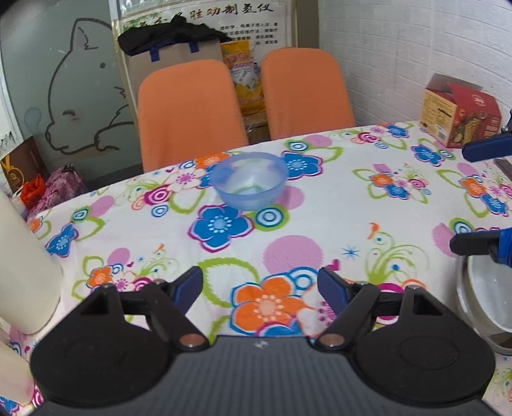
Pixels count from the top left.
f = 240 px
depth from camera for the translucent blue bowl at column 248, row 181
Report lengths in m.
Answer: About 0.329 m.
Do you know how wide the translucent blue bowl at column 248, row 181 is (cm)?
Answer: About 9.0 cm.
